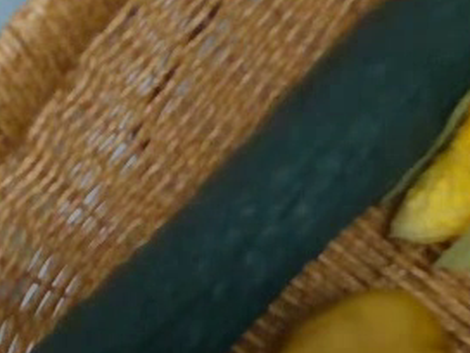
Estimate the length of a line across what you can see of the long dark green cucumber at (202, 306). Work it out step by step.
Physical size: about 3.4 cm
Edge pixels: (143, 245), (235, 340)
Apparent size = sqrt((235 - 143)^2 + (340 - 245)^2) = 132 px
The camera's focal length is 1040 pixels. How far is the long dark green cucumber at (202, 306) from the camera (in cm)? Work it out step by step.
Distance from the camera = focal length * physical size / apparent size = 1040 * 3.4 / 132 = 26.8 cm
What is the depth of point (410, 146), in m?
0.282
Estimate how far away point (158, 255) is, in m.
0.263
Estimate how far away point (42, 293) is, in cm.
31.2
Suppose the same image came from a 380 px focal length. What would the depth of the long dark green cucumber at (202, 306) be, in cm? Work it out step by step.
Distance from the camera = focal length * physical size / apparent size = 380 * 3.4 / 132 = 9.8 cm
